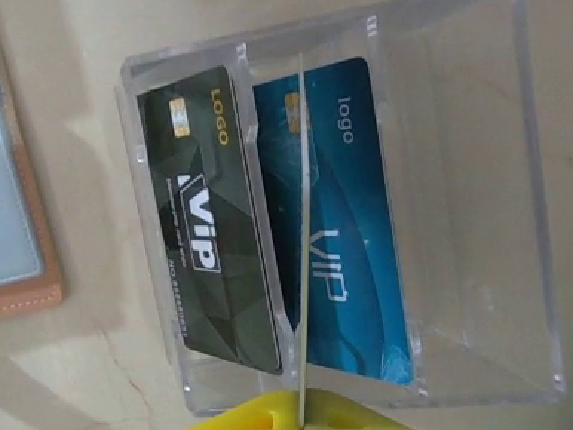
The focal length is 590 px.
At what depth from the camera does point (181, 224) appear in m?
0.184

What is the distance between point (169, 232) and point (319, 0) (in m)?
0.091

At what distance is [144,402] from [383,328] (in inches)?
4.30

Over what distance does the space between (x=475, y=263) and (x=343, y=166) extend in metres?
0.077

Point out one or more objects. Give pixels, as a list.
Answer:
- clear box [536,199]

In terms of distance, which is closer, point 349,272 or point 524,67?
point 349,272

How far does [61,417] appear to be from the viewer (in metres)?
0.219

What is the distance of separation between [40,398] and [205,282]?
91 millimetres

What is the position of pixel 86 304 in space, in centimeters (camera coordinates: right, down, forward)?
(-7.3, 3.3, 21.3)

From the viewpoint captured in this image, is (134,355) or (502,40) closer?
(502,40)

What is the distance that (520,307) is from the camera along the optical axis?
0.659ft

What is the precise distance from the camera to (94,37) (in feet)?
0.655

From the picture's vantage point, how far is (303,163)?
0.153 metres

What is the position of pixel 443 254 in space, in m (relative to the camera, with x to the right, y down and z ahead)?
(0.054, 0.014, 0.200)

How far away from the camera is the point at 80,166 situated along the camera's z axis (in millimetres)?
206

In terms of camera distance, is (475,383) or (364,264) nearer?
(364,264)

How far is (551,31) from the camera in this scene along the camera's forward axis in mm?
189

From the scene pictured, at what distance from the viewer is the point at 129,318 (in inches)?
8.35
